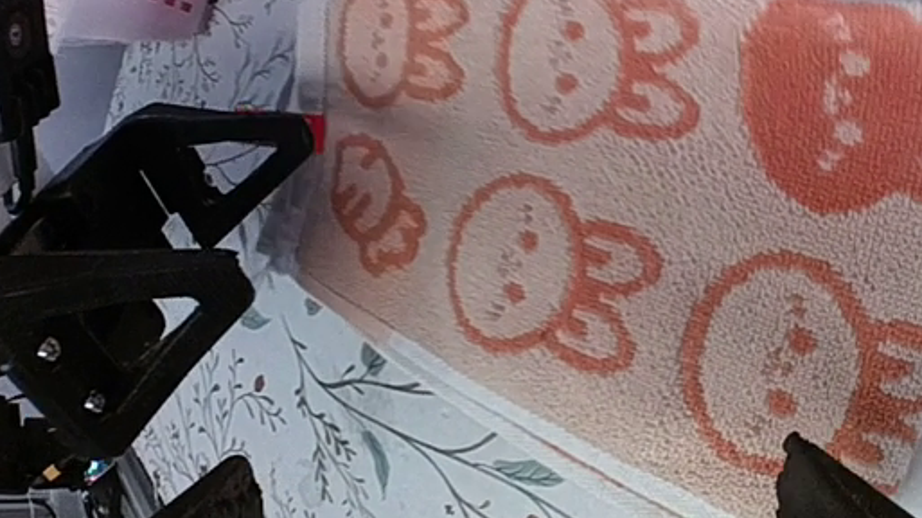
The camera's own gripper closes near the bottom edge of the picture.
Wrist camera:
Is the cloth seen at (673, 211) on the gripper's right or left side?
Right
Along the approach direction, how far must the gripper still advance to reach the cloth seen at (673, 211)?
0.061 metres
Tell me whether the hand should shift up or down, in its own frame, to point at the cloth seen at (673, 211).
Up
